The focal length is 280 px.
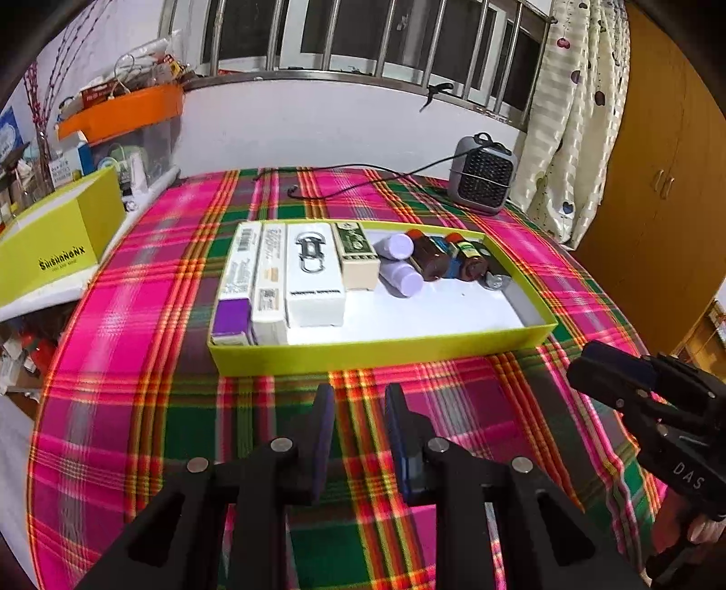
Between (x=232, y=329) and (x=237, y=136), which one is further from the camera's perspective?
(x=237, y=136)

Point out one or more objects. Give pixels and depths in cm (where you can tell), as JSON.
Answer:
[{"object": "yellow box", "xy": [50, 245]}, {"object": "black cable", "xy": [350, 187]}, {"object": "grey heater", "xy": [481, 182], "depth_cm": 42.4}, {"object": "yellow-green tray", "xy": [381, 352], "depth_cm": 18.3}]

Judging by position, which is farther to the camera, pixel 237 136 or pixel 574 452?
pixel 237 136

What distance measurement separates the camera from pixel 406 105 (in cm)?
60.7

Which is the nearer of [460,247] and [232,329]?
[232,329]

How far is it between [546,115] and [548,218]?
0.38 m

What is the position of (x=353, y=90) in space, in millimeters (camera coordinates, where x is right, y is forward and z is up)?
(-17, 551, 595)

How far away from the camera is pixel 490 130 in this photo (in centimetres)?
69.2

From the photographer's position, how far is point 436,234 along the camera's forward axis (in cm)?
30.1

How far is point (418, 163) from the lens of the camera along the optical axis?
0.74 meters

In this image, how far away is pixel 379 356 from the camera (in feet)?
0.61

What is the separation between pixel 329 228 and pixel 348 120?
564 millimetres

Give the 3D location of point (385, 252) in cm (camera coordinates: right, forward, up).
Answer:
(2.3, 25.0, 6.0)

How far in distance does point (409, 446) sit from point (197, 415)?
14.3 centimetres

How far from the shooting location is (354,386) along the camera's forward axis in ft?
0.61

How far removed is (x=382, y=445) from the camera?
0.520 feet

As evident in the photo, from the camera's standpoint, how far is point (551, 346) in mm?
239

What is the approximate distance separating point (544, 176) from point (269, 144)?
89.9 cm
